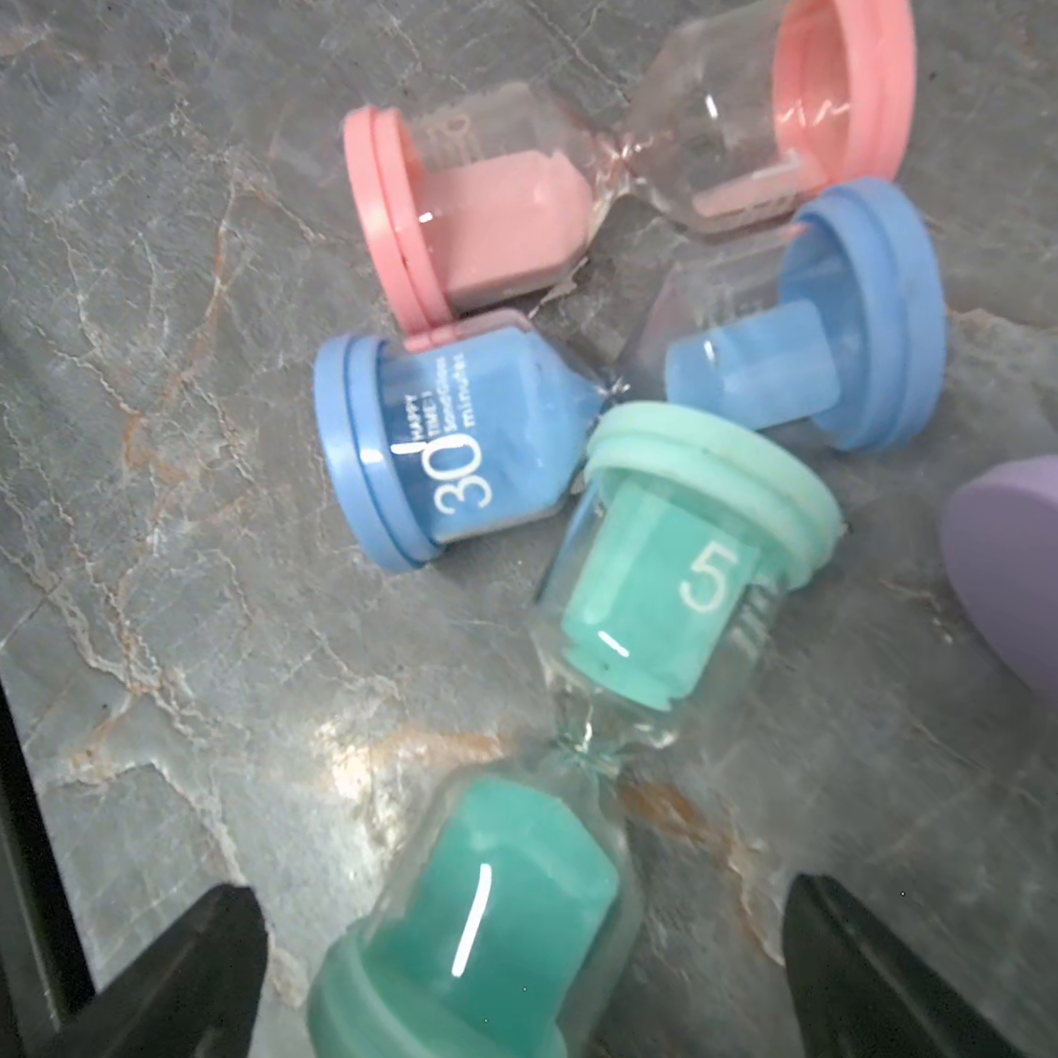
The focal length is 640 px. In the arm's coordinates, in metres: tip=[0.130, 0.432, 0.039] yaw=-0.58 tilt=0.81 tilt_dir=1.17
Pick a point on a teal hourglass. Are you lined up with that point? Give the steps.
Teal hourglass: pixel (516, 917)
Where the gripper would land, going straight down: (528, 911)
Offset right in the image: about -0.002 m
Offset up in the image: about -0.001 m
Image right, in the arm's axes = (cos(yaw), sin(yaw)) = (cos(-0.58), sin(-0.58)) = (0.836, -0.548)
Image up, in the arm's axes = (-sin(yaw), cos(yaw)) = (0.548, 0.836)
Move = offset right * image right + offset up * image up = -0.002 * (0.836, -0.548) + (-0.001) * (0.548, 0.836) = (-0.002, 0.000) m
New position = tip + move = (0.130, 0.432) + (-0.002, 0.000) = (0.128, 0.432) m
Length of the move = sqrt((-0.002)^2 + 0.000^2) = 0.002 m
Lined up (within 0.02 m)? 0.002 < 0.02, so yes
